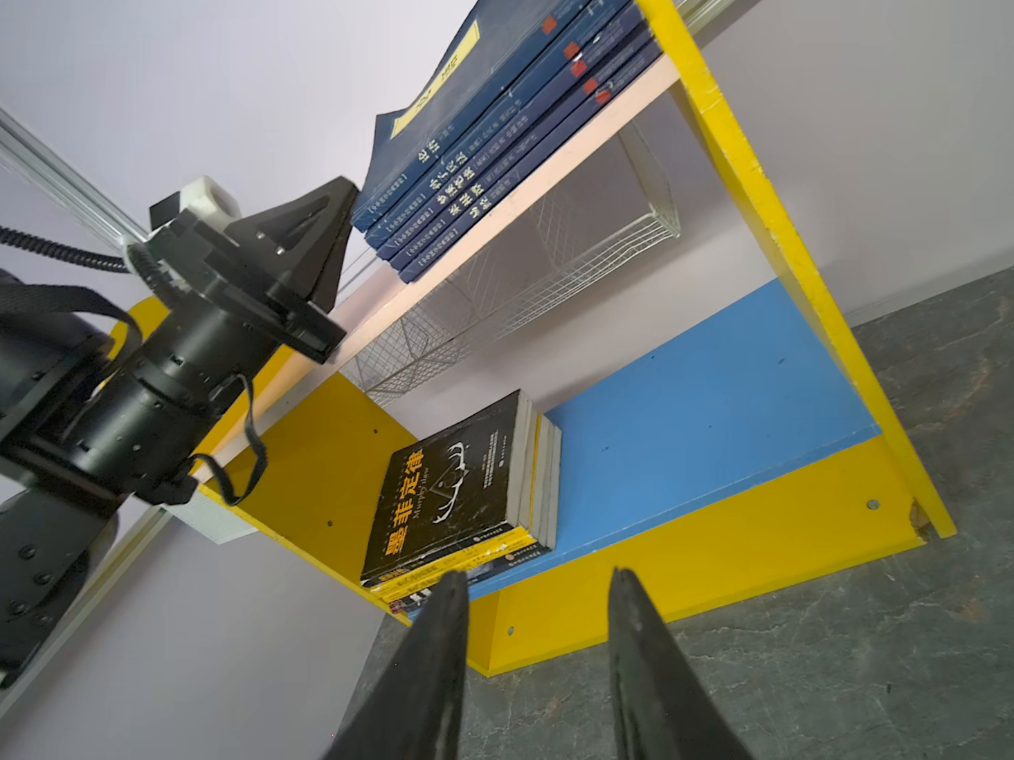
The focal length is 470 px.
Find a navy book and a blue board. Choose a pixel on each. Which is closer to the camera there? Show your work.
Navy book: at (641, 61), depth ≈ 21.9 cm
Blue board: at (738, 404), depth ≈ 40.4 cm
Depths: 21.9 < 40.4
Answer: navy book
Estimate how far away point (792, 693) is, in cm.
36.7
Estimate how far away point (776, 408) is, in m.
0.376
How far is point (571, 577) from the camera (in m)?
0.575
